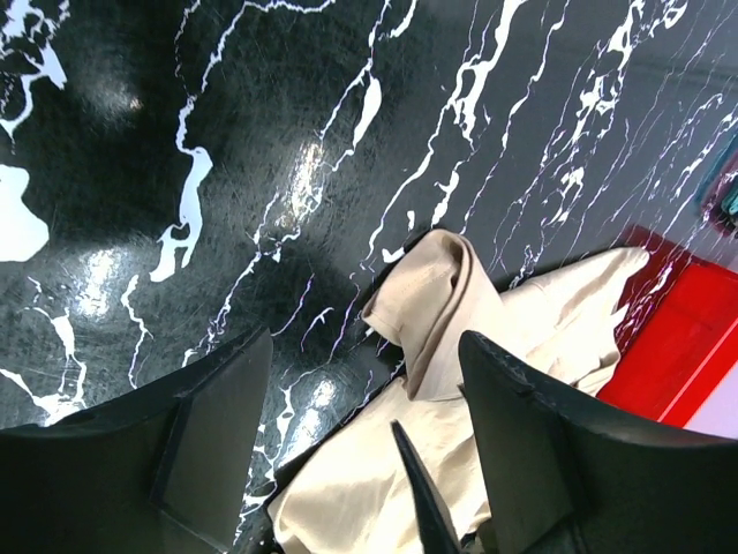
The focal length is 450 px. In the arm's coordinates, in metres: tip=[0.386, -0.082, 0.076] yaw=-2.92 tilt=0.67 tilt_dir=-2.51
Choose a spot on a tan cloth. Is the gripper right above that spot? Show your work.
Tan cloth: at (347, 502)
Where the gripper would land: (278, 255)
Error right in the image ≈ 0.025 m
Error up in the image ≈ -0.214 m
Image right, in the arm's axes = (cos(yaw), sin(yaw)) = (cos(-2.92), sin(-2.92)) = (-0.976, -0.220)
Image up, in the arm's axes = (-sin(yaw), cos(yaw)) = (0.220, -0.976)
Move = error right · image right + error up · image up = 0.025 · (-0.976, -0.220) + (-0.214) · (0.220, -0.976) = (-0.071, 0.203) m
New position = tip + move = (0.386, -0.082) + (-0.071, 0.203) = (0.315, 0.121) m
Distance to move = √((-0.071)² + 0.203²) = 0.215 m
Lined up (within 0.02 m)? 0.215 ≥ 0.02, so no
